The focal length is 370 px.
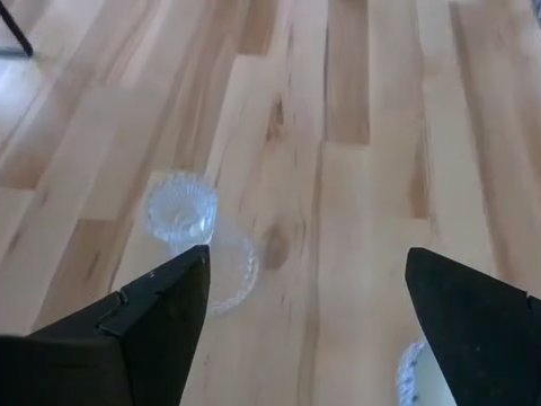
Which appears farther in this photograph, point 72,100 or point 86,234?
point 72,100

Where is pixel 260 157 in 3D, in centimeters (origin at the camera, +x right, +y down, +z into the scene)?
(-0.8, -3.8, 30.4)

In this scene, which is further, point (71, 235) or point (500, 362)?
point (71, 235)

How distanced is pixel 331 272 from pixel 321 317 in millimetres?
32

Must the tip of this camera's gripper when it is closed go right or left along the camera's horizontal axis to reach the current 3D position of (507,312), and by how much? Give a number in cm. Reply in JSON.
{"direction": "right", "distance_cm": 3.2}

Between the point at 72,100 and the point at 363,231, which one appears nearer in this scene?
the point at 363,231

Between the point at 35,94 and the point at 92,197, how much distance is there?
0.141m

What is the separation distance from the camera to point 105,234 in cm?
27.1

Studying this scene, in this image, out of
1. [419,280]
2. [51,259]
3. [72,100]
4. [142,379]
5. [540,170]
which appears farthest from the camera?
[72,100]

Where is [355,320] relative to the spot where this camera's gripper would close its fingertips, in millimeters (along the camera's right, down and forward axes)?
(44, 57, 127)

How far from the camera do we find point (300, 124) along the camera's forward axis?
1.055 feet

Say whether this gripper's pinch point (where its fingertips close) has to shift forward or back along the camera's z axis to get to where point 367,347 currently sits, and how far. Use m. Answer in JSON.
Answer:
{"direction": "forward", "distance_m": 0.119}

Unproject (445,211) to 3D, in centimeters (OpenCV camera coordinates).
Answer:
(13.4, 0.6, 27.6)

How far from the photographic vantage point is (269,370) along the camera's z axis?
223 millimetres

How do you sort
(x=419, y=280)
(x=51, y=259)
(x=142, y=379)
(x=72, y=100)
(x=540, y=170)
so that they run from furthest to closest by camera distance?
1. (x=72, y=100)
2. (x=540, y=170)
3. (x=51, y=259)
4. (x=419, y=280)
5. (x=142, y=379)

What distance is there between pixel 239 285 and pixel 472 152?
0.728 feet

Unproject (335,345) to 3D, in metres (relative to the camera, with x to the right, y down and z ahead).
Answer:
(0.041, 0.090, 0.229)

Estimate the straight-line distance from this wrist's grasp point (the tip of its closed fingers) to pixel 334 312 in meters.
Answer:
0.144

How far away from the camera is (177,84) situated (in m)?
0.349

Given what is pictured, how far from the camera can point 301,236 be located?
26.8 cm

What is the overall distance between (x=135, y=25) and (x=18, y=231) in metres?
0.250

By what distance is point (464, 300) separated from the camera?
0.077 metres

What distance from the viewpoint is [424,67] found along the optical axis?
0.356 m

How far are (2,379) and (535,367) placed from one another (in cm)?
7.6

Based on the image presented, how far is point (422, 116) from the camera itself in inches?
12.74

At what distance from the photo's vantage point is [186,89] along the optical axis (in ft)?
1.134

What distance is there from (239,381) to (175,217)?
4.46 inches
